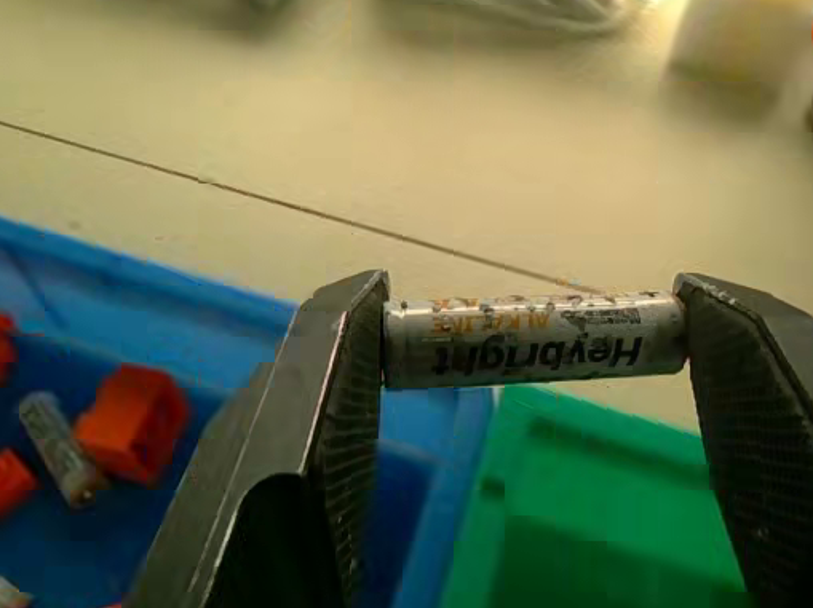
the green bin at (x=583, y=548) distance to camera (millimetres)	186
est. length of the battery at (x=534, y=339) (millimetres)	46
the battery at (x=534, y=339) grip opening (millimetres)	13
